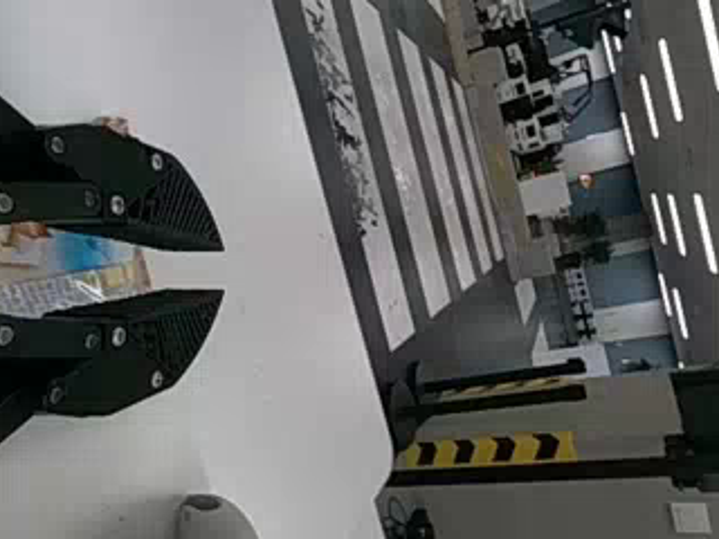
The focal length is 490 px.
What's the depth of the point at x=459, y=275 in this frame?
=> Roughly 4.05 metres.
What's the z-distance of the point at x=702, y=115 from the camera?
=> Roughly 6.10 metres.
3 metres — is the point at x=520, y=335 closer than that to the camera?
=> No.
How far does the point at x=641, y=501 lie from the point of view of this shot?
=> Roughly 1.98 metres.
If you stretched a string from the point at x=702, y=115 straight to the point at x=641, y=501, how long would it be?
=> Roughly 6.00 metres.
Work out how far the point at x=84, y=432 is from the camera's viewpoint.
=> Roughly 0.30 metres.
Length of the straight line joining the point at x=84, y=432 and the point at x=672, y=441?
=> Roughly 1.48 metres.
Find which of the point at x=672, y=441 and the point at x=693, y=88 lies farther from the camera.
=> The point at x=693, y=88.
